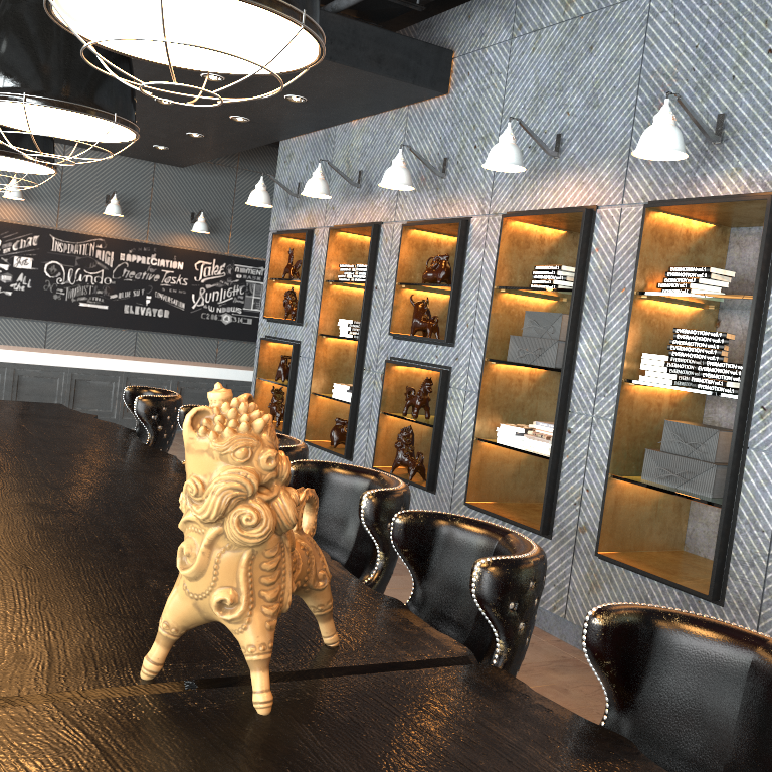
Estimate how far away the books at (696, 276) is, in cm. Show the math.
Edges: (665, 275), (734, 277)
True size ≈ 33.8 cm
Apparent size = √((734 - 665)² + (277 - 275)²) = 69 px
Focal length ≈ 890 px
Distance from the camera = focal length · true size / apparent size = 890 · 33.8 / 69 = 436.0 cm
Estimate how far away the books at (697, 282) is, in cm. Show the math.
Edges: (658, 283), (729, 282)
True size ≈ 35.1 cm
Apparent size = √((729 - 658)² + (283 - 282)²) = 71 px
Distance from the camera = focal length · true size / apparent size = 890 · 35.1 / 71 = 440.0 cm
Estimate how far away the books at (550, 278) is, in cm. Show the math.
Edges: (532, 275), (573, 278)
True size ≈ 24.3 cm
Apparent size = √((573 - 532)² + (278 - 275)²) = 41 px
Distance from the camera = focal length · true size / apparent size = 890 · 24.3 / 41 = 527.5 cm
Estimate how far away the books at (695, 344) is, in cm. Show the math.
Edges: (670, 340), (728, 347)
True size ≈ 28.3 cm
Apparent size = √((728 - 670)² + (347 - 340)²) = 58 px
Distance from the camera = focal length · true size / apparent size = 890 · 28.3 / 58 = 434.3 cm
